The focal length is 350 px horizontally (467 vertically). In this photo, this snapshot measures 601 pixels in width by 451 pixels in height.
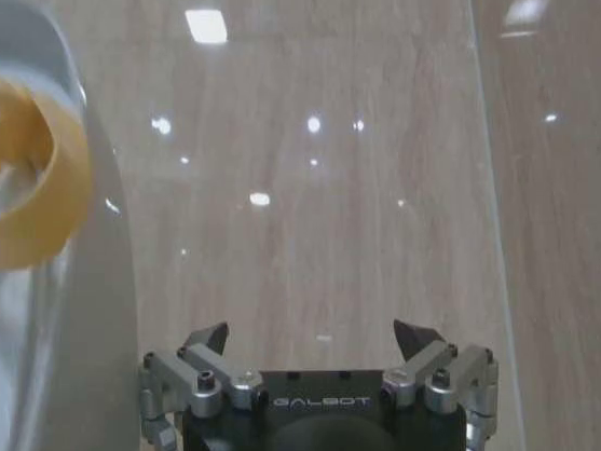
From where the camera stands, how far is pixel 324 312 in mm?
629

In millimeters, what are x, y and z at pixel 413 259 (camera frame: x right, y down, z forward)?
(210, 48, 651)

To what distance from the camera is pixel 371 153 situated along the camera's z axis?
70.3 centimetres

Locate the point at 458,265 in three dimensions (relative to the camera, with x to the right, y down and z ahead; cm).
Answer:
(29.2, 5.7, 64.8)

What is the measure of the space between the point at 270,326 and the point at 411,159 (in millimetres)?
372

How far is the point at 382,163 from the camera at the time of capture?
697 mm

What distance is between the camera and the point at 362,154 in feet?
2.303

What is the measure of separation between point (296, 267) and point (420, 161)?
11.64 inches

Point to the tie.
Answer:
[14, 188]

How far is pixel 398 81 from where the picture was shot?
29.11 inches

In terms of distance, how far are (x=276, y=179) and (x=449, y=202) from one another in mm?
339

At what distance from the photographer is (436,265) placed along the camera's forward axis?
25.54 inches

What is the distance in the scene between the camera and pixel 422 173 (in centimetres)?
69.0

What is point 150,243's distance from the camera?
0.667 m

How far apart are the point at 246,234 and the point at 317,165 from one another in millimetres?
175
